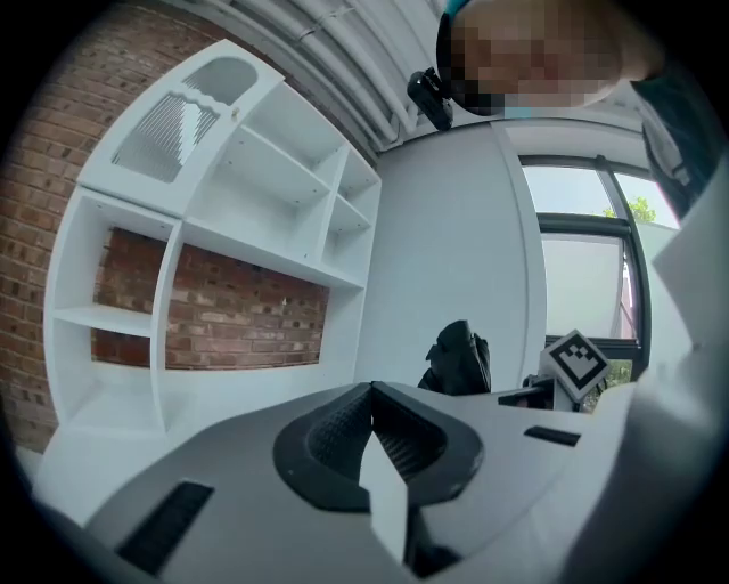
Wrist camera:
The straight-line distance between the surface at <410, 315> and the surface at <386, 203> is 873 mm.
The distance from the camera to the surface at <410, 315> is 963 mm.
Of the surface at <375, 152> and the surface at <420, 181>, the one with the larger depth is the surface at <375, 152>.
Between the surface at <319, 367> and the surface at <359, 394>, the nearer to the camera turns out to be the surface at <359, 394>.
